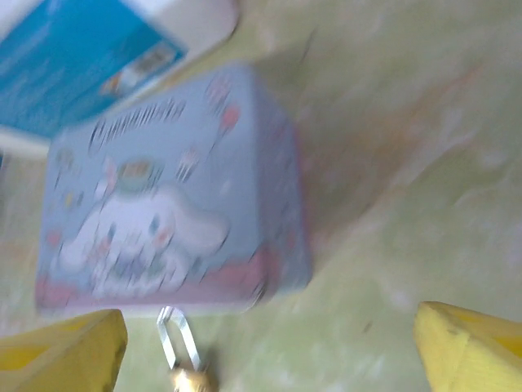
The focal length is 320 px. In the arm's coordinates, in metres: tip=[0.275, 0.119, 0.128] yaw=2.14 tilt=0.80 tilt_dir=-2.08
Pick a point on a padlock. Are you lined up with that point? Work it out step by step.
Padlock: at (196, 379)
Where the gripper would land if lowered straight down: (354, 296)
Error right in the picture ≈ -0.110 m
Error up in the picture ≈ -0.055 m
Picture right, in the arm's axes = (cos(yaw), sin(yaw)) = (cos(2.14), sin(2.14)) = (-0.539, 0.842)
Picture up, in the arm's axes = (-sin(yaw), cos(yaw)) = (-0.842, -0.539)
Move = error right · picture right + error up · picture up = -0.110 · (-0.539, 0.842) + (-0.055) · (-0.842, -0.539) = (0.106, -0.063) m
Target = tip + move = (0.275, 0.119) + (0.106, -0.063) = (0.381, 0.056) m
Length of the move = √(0.106² + (-0.063)²) = 0.123 m
Lined up (within 0.02 m)? 0.123 ≥ 0.02, so no
